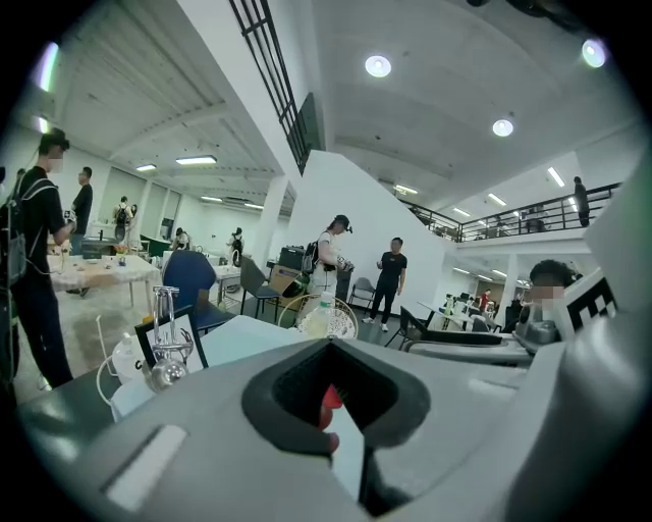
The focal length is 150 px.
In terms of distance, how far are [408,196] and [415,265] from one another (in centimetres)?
550.9

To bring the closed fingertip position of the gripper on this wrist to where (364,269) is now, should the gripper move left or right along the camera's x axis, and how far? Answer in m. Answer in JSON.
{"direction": "right", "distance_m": 0.767}

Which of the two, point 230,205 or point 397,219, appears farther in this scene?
point 230,205

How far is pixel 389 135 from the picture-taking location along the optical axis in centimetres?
416.1

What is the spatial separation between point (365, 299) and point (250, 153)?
3648mm

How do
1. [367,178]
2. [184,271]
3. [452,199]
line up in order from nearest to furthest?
[184,271], [367,178], [452,199]

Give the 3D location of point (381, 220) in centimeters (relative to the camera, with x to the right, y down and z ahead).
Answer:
(118.9, -94.4, 326.9)

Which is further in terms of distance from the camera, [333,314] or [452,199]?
[452,199]

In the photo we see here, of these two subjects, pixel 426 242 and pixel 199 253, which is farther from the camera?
pixel 426 242

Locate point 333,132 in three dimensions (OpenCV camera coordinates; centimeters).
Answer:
(19.7, -478.1, 462.1)

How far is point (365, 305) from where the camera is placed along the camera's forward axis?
337.5 cm

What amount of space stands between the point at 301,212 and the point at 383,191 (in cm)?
195.9

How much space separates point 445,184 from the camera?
5.390 metres

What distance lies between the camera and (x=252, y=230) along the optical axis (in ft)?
14.717

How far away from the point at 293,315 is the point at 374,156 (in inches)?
257.38

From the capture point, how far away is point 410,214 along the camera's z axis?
3279 mm

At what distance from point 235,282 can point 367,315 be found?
2.542 m

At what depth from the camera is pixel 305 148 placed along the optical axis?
3.357 m

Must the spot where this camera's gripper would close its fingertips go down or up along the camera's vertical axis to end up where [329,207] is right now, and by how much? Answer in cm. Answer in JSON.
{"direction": "up", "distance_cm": 127.5}

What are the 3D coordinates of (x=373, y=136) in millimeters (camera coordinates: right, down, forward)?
(1602, -4512, 4446)

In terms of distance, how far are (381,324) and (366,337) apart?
595 millimetres

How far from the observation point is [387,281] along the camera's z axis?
2.603m

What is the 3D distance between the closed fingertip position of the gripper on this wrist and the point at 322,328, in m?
0.456

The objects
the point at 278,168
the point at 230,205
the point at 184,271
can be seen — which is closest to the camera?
the point at 184,271

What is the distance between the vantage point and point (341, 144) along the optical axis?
5186 mm

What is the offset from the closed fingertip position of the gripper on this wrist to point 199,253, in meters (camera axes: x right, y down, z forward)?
(-1.030, -0.130, 0.901)

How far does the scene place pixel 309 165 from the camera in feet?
10.822
